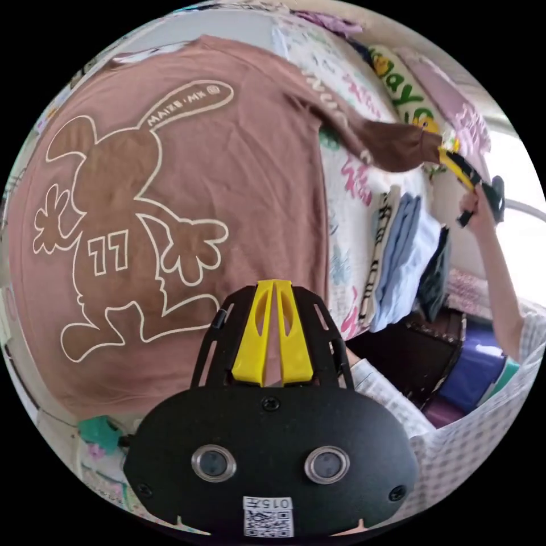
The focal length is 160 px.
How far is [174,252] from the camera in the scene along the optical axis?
0.170 metres

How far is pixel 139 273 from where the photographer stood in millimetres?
152

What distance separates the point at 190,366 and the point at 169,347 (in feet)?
0.154

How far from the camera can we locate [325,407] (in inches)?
1.73

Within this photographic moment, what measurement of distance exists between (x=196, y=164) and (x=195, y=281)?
15.2 cm

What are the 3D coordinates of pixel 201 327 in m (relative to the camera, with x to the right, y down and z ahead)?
(-0.104, 0.068, 0.203)

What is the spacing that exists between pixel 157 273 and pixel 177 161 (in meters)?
0.143

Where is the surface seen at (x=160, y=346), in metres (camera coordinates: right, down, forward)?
(-0.159, 0.093, 0.176)

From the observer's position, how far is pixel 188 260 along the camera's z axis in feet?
0.591

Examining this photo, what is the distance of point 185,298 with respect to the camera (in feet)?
0.613

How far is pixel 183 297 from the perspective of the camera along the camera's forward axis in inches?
7.28

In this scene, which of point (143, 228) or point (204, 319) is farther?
point (204, 319)

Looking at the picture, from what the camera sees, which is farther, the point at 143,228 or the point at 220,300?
the point at 220,300

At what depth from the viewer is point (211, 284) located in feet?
0.658

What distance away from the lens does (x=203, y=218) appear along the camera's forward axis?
179 mm

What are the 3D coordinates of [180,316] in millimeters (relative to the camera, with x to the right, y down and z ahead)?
(-125, 50, 187)

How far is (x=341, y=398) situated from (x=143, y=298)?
0.222m

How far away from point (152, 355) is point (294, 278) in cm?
25.3

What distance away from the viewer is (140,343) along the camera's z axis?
161mm

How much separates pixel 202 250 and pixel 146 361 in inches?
7.17

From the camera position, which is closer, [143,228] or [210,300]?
[143,228]
